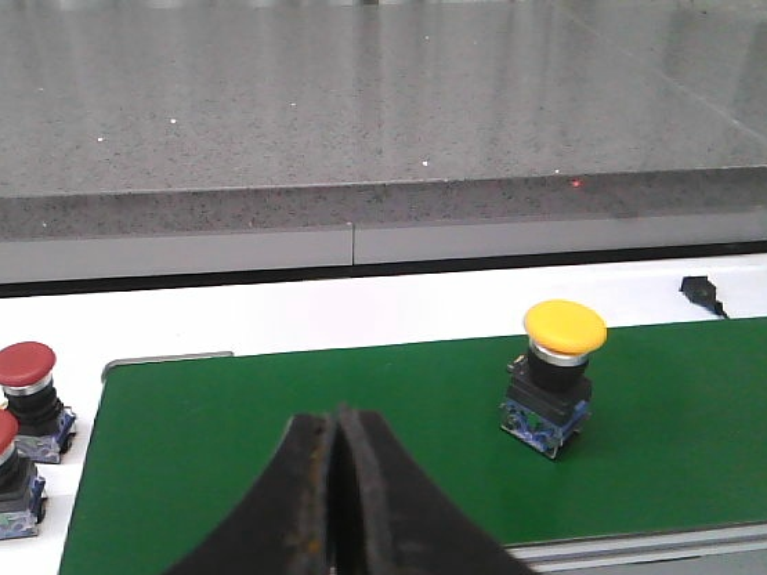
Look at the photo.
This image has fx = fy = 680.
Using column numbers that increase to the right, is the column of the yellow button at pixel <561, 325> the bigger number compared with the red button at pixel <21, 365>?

Yes

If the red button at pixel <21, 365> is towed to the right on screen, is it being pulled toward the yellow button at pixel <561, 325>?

Yes

